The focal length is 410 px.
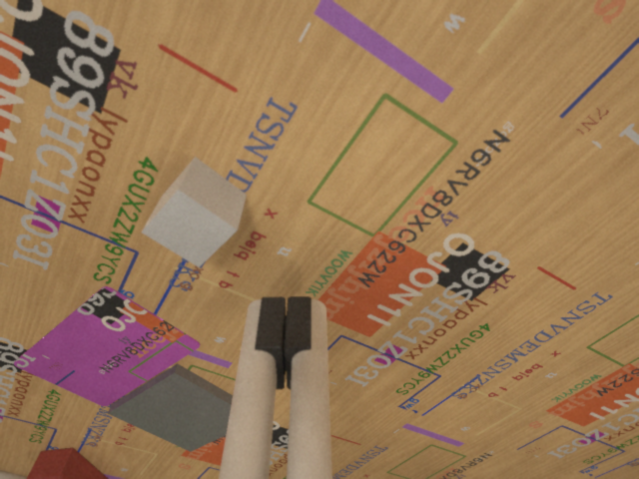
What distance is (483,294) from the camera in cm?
18.4

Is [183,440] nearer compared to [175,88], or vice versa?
[175,88]

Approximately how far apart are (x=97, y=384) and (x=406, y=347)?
16.7cm

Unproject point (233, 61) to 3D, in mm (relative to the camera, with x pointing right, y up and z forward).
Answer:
(-26, 53, 123)

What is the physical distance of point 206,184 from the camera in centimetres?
13.6

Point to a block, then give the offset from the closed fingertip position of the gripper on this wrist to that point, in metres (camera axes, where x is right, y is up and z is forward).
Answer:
(196, 214), offset (-0.027, 0.039, -0.031)

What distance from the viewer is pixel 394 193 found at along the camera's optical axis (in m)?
0.15

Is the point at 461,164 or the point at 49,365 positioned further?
the point at 49,365

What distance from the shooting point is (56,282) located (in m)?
0.18

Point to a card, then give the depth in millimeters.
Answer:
(106, 348), 204 millimeters

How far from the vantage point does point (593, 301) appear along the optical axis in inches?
7.37

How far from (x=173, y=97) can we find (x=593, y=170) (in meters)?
0.15

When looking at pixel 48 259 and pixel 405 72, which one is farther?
pixel 48 259

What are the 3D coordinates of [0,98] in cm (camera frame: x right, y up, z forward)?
(-10.0, 4.4, 12.9)

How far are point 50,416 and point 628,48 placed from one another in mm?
323

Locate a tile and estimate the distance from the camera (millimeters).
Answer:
[177,408], 228 millimeters

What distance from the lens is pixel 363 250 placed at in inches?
6.61

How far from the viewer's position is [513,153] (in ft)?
0.47

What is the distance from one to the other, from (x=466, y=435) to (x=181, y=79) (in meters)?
0.26

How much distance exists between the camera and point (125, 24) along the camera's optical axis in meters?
0.12
